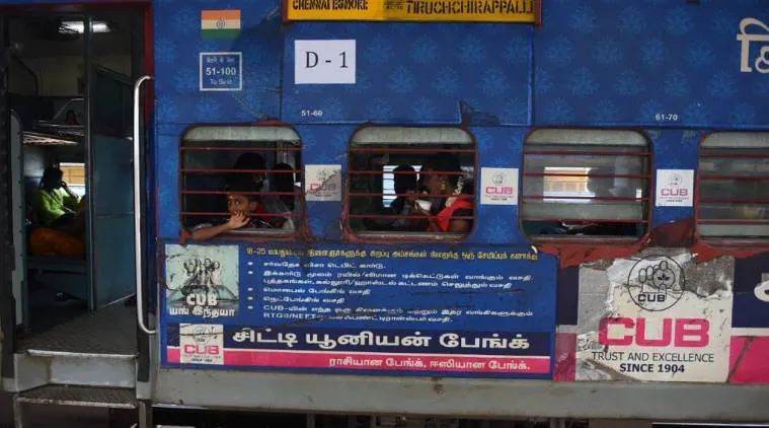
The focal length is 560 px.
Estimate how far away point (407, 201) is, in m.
3.174
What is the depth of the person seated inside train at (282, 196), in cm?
321.1
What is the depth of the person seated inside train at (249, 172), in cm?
319.9
